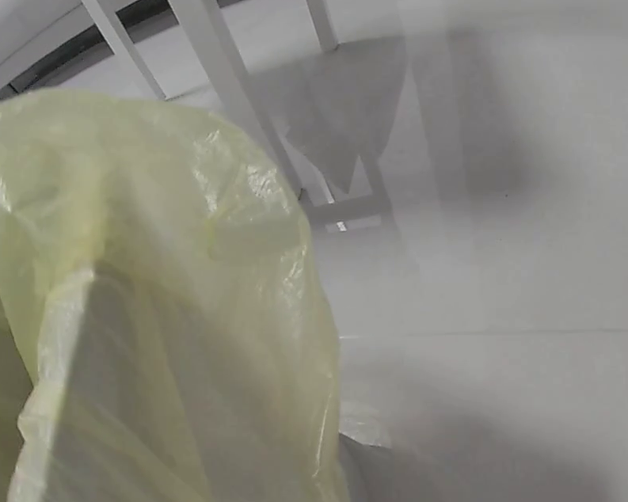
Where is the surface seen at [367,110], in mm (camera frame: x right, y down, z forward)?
(59, -178, 540)

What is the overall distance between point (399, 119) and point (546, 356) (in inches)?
13.62

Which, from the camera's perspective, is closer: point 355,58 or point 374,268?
point 374,268

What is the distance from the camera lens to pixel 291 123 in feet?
1.913

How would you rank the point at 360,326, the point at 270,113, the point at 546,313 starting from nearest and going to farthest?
the point at 546,313, the point at 360,326, the point at 270,113

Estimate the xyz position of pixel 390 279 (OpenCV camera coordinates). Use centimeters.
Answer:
(6.3, 2.3, 35.2)

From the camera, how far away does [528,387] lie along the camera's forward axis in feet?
0.804

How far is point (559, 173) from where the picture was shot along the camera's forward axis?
1.191ft

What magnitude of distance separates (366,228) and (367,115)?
7.75 inches

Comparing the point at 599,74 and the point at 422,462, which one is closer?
the point at 422,462

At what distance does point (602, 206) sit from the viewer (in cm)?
32.0

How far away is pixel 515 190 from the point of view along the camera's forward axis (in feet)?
1.203

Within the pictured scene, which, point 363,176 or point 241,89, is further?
point 363,176

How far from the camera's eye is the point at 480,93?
1.622ft

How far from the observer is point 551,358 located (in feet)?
0.824

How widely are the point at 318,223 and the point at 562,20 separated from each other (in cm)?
54.4

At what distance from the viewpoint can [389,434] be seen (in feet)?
0.875

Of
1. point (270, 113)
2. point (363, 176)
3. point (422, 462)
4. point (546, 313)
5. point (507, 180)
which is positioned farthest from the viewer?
point (270, 113)

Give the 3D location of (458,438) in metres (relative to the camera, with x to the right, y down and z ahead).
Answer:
(0.091, 0.123, 0.244)

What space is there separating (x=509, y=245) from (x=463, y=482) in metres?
0.203

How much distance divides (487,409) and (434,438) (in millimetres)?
42

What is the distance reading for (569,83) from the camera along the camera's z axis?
1.510ft

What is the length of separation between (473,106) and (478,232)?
0.207 metres
